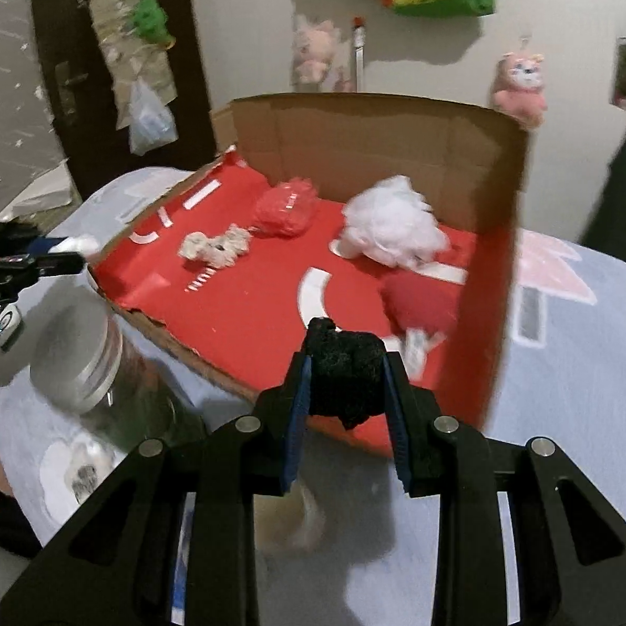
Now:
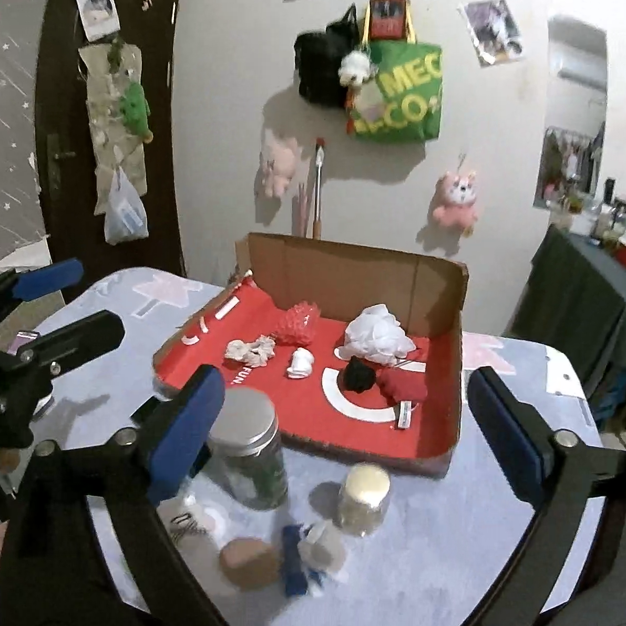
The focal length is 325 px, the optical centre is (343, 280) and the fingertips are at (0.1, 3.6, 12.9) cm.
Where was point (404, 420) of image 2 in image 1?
[412, 363]
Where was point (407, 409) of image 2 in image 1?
[417, 343]
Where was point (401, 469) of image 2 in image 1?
[382, 456]
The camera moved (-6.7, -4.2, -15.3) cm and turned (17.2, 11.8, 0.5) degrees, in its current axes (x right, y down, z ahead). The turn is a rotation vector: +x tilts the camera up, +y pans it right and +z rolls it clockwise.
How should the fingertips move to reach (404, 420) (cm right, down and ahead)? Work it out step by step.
Match in image 1: (412, 363)
Lens distortion: too large to triangulate
Estimated depth ≈ 34.8 cm
Right of the camera ≈ 7.1 cm
Down from the camera ≈ 16.4 cm
Offset = (right, down, depth) − fingertips = (7.1, 16.4, 34.8) − (0.1, 3.6, 12.9) = (7.0, 12.8, 21.9) cm
Between the fingers? no
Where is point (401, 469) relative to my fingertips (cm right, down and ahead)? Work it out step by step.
Match in image 1: (382, 456)
Lens distortion: too large to triangulate
Estimated depth ≈ 29.3 cm
Right of the camera ≈ 6.1 cm
Down from the camera ≈ 19.8 cm
Offset = (right, down, depth) − fingertips = (6.1, 19.8, 29.3) − (0.1, 3.6, 12.9) = (6.0, 16.2, 16.4) cm
Between the fingers? no
